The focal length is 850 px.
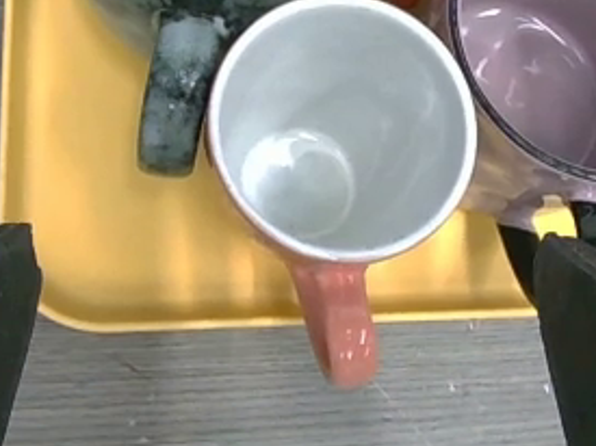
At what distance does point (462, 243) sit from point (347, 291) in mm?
93

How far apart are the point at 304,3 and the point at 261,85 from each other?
0.119 feet

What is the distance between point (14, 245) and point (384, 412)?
0.183m

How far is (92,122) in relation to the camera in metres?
0.289

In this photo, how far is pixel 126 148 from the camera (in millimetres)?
290

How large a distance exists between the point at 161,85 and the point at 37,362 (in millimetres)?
112

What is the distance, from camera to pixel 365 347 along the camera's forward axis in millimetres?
221

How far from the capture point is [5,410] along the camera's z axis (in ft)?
0.446

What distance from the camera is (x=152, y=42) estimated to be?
0.796 ft

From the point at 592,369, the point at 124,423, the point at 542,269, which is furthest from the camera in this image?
the point at 124,423

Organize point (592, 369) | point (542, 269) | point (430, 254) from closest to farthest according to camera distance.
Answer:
1. point (592, 369)
2. point (542, 269)
3. point (430, 254)

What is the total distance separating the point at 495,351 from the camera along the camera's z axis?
301 millimetres

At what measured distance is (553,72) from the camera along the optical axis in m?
0.306

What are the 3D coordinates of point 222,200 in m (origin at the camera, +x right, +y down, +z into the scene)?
(-0.026, -0.008, 0.293)

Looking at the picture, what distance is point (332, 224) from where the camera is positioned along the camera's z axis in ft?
0.952

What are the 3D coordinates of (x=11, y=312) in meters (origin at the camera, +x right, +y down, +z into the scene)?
(-0.046, 0.014, 0.137)

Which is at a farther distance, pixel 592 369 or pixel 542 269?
pixel 542 269

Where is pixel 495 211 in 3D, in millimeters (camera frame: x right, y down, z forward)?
(63, -4, 274)

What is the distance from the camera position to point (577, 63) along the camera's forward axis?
1.004ft

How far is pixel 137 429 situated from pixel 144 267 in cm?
5.2

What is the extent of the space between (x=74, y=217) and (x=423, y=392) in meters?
0.132

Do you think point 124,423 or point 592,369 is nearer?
point 592,369

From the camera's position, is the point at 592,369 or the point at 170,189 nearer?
the point at 592,369
